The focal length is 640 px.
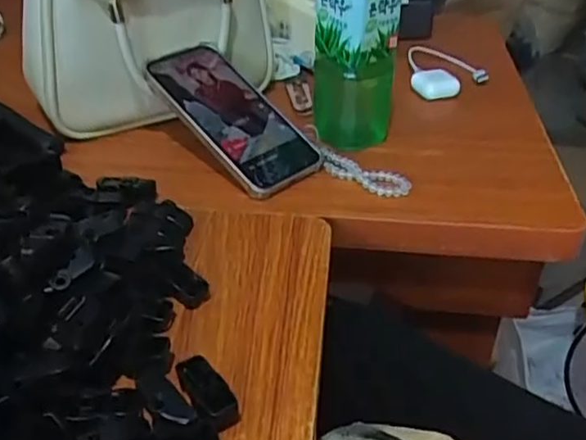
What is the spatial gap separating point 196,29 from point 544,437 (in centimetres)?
45.0

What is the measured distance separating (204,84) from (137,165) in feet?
0.31

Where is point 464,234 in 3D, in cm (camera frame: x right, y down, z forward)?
(13.4, 1.1, 49.6)

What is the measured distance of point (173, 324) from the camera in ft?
1.32

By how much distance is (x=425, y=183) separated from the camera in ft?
1.78

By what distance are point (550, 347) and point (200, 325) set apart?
71.0 cm

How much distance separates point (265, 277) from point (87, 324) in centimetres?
12.4

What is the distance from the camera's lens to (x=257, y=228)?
48.7 centimetres

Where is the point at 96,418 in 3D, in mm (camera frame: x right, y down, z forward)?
(-102, 103, 332)

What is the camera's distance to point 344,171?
544 mm

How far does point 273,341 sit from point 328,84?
253 mm

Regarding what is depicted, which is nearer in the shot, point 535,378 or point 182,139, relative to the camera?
point 182,139

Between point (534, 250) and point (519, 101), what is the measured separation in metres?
0.21

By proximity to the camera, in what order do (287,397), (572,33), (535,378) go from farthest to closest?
1. (572,33)
2. (535,378)
3. (287,397)

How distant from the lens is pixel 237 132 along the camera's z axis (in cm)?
54.2

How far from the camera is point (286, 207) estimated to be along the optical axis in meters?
0.51

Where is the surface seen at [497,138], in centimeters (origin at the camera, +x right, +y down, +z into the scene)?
(19.4, -7.8, 60.4)

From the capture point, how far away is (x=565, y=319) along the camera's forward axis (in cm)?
93.3

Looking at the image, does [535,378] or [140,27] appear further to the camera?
[535,378]

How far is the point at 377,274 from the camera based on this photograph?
54.7 centimetres

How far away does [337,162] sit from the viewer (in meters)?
0.55

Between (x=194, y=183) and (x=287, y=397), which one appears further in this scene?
(x=194, y=183)

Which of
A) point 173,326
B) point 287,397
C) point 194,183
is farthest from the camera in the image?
point 194,183
